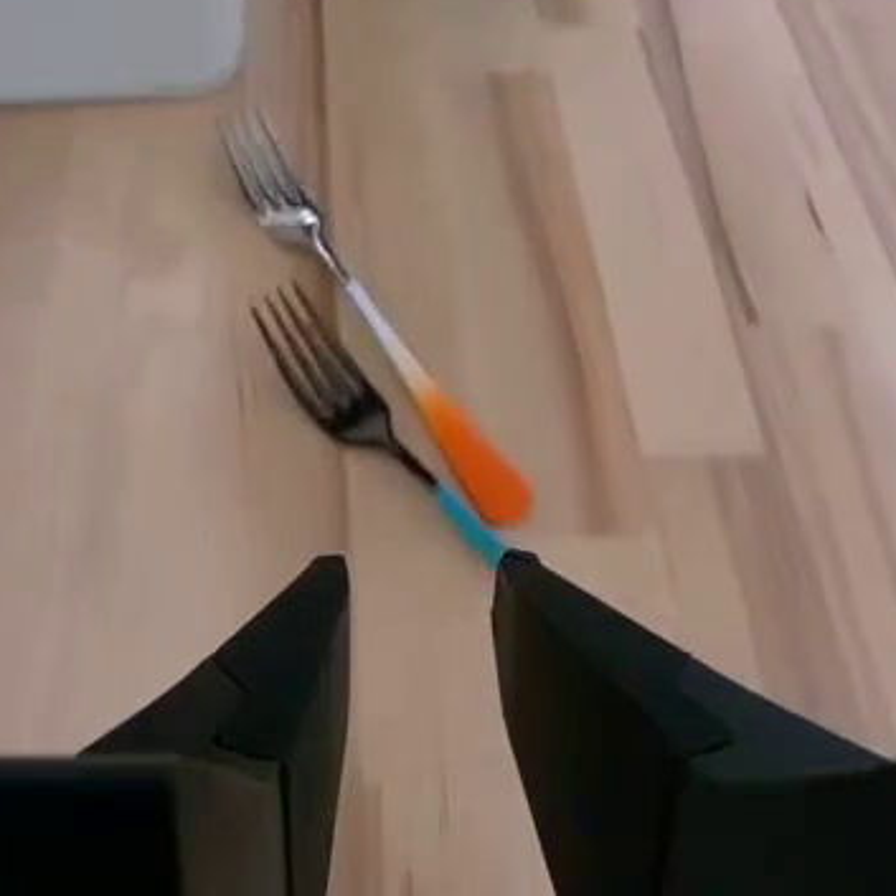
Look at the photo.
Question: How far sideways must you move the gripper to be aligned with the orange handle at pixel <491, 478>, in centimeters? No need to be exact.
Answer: Close to 3 cm right.

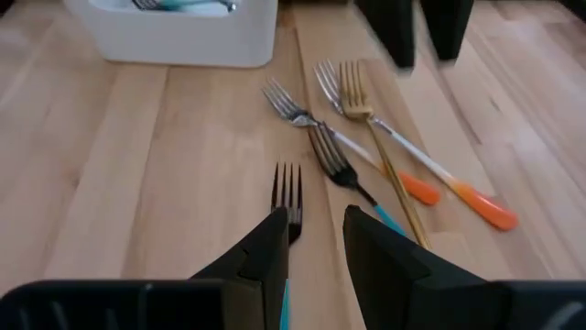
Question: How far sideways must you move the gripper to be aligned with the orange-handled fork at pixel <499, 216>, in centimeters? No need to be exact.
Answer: Close to 14 cm right.

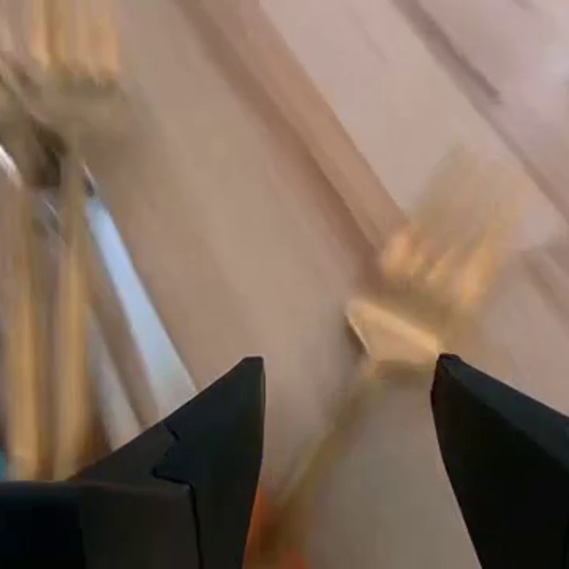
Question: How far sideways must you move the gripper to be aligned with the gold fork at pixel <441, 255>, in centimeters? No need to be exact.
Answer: Close to 3 cm right.

